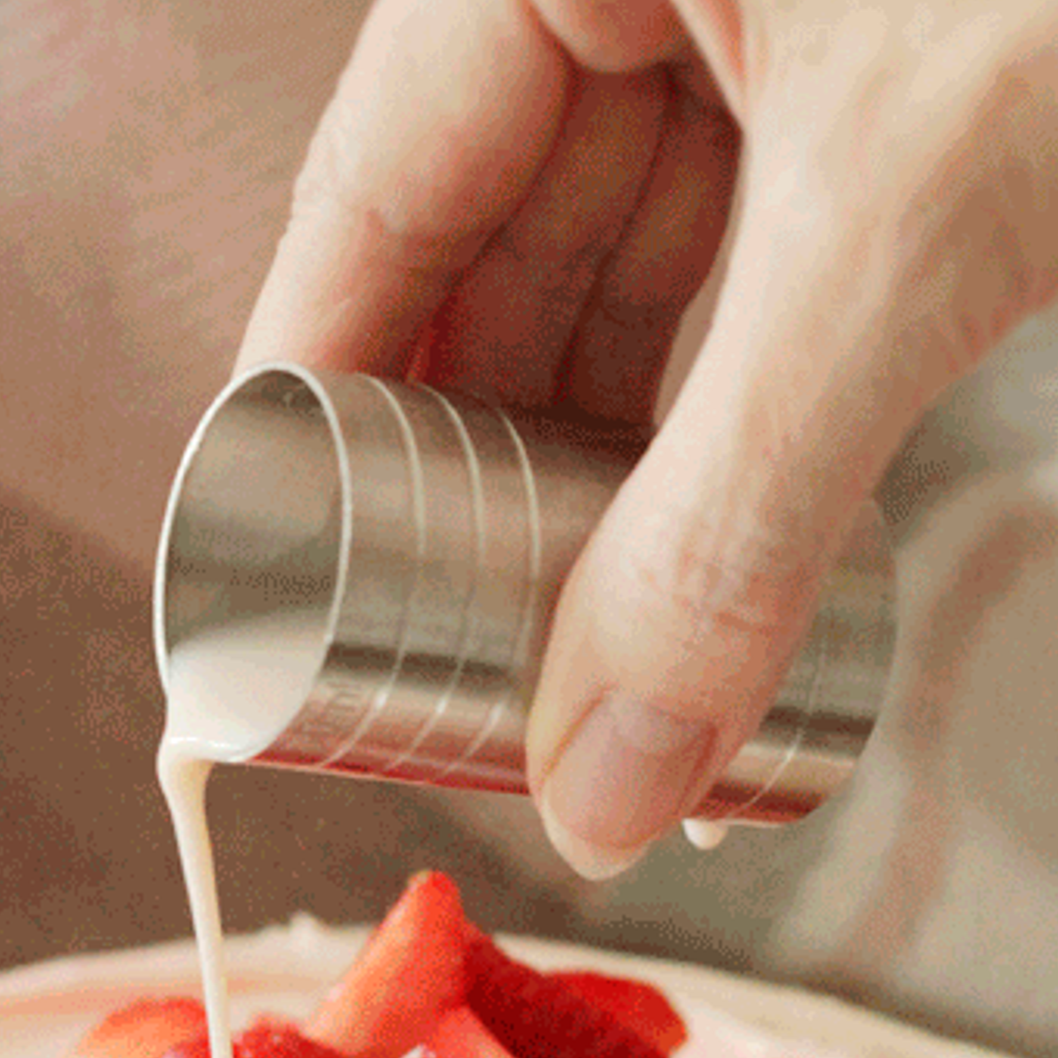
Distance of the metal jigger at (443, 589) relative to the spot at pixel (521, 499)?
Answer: 12 mm
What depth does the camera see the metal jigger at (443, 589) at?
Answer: 455 mm
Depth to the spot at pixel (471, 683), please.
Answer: 459 mm
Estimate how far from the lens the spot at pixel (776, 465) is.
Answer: 432 mm
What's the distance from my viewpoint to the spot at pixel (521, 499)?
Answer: 458 mm
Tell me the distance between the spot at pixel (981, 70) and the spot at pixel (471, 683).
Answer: 76 mm
